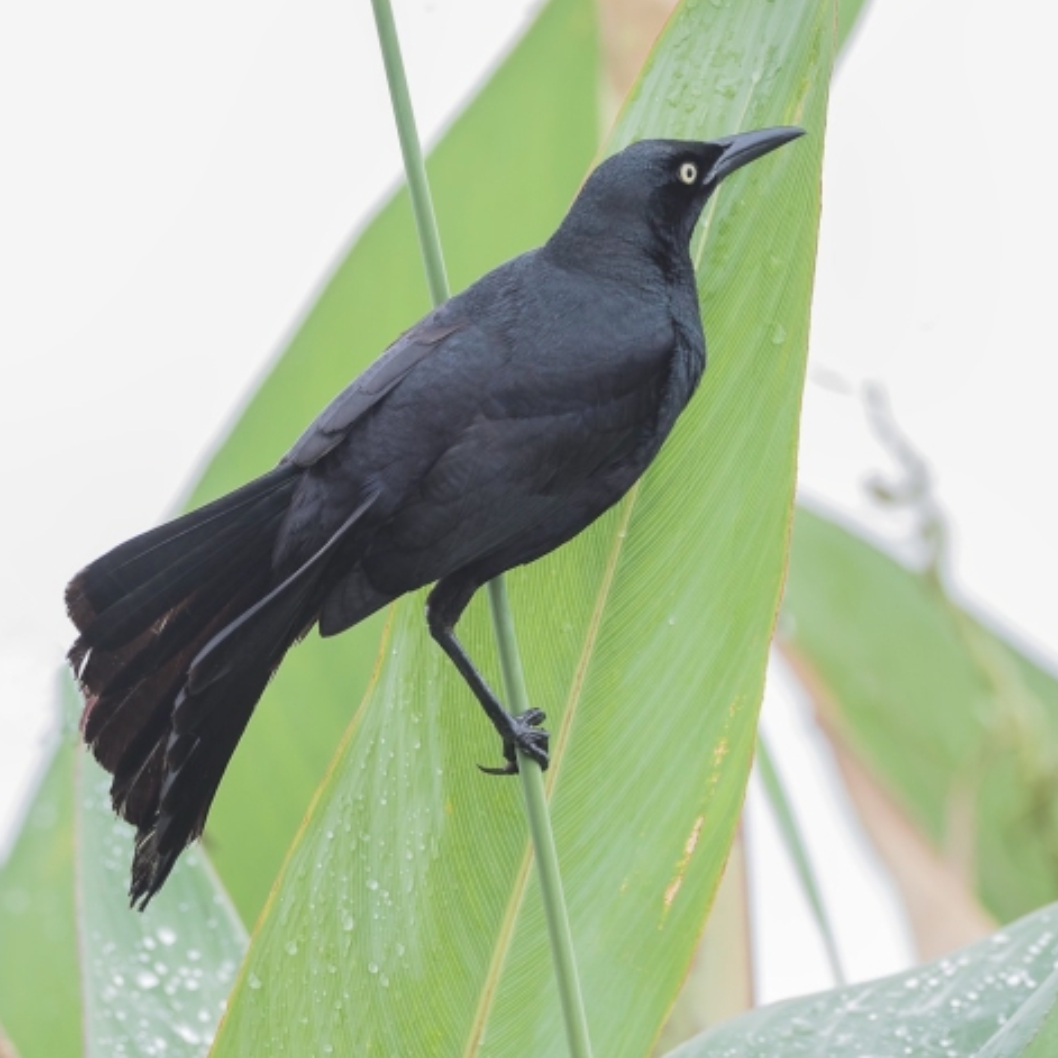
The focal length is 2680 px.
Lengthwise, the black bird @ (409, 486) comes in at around 28.5cm.
